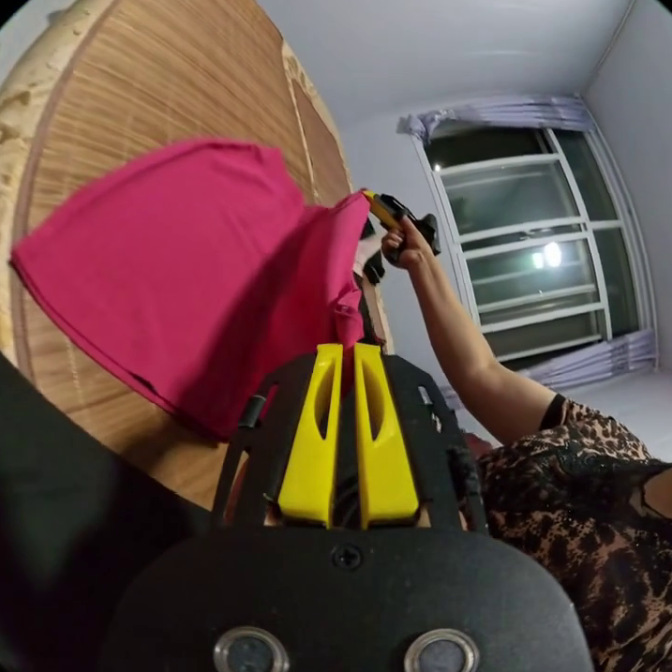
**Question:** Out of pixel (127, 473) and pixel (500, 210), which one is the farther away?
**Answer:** pixel (500, 210)

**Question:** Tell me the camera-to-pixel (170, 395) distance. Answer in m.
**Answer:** 0.35

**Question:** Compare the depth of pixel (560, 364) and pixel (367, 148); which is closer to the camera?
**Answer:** pixel (560, 364)

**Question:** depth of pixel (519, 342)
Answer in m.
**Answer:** 3.31

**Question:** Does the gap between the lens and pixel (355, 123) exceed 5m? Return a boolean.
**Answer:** false

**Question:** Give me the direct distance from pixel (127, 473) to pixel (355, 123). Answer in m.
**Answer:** 4.78

